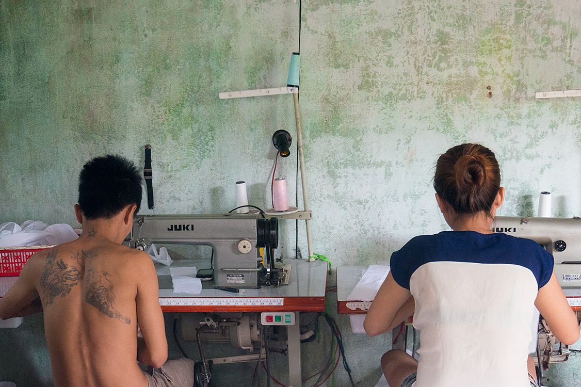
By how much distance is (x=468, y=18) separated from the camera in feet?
8.34

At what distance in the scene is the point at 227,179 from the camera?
2760 mm

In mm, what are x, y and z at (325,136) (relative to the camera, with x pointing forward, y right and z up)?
(2673, 184, 298)

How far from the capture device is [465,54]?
2562mm

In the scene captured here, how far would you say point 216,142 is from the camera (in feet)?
8.96

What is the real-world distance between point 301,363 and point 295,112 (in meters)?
1.29

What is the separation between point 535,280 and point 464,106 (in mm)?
1410

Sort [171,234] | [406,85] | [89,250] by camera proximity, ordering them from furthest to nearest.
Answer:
[406,85]
[171,234]
[89,250]

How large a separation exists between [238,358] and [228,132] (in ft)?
3.80

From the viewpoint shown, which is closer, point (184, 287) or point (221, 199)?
point (184, 287)

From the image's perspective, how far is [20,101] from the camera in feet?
9.23

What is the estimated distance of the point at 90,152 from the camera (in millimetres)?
2820

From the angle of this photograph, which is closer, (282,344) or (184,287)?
(184,287)

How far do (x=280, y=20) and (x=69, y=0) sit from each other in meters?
1.14

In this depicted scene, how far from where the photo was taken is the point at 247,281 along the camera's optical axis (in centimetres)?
220

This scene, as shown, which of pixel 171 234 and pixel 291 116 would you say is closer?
pixel 171 234

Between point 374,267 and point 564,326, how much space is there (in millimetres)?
1143

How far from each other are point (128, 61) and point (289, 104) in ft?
2.93

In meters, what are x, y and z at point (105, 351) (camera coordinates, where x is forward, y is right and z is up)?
(1.51, -0.55, -0.47)

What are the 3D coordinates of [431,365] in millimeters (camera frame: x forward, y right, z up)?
(1413, 387, -473)

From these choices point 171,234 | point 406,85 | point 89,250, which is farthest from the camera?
point 406,85

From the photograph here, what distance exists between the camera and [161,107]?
8.97ft

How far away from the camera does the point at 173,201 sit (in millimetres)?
2806
